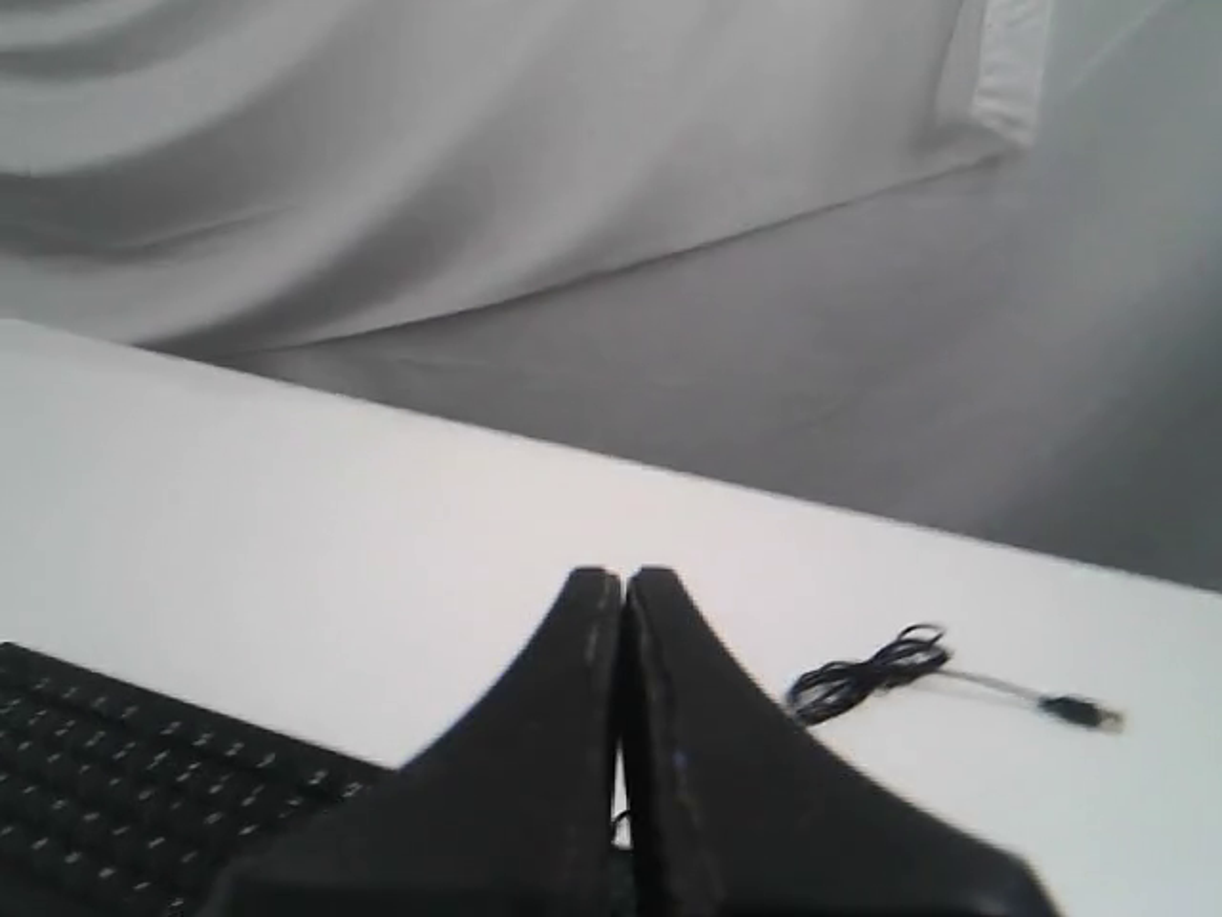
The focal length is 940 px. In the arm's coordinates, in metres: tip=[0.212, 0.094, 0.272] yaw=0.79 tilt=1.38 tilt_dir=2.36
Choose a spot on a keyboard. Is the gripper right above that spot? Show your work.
Keyboard: at (138, 791)
Where the gripper would land: below the image
Offset right in the image ≈ -0.211 m
Offset up in the image ≈ 0.198 m
Image right, in the arm's axes = (cos(yaw), sin(yaw)) = (cos(0.79), sin(0.79)) = (0.704, 0.710)
Image up, in the arm's axes = (-sin(yaw), cos(yaw)) = (-0.710, 0.704)
Move = offset right × image right + offset up × image up = -0.211 × (0.704, 0.710) + 0.198 × (-0.710, 0.704) = (-0.289, -0.010) m
Goal = tip + move = (0.212, 0.094) + (-0.289, -0.010) = (-0.077, 0.084) m
Distance to move = √((-0.289)² + (-0.010)²) = 0.289 m
Lined up (within 0.02 m)? 0.289 ≥ 0.02, so no
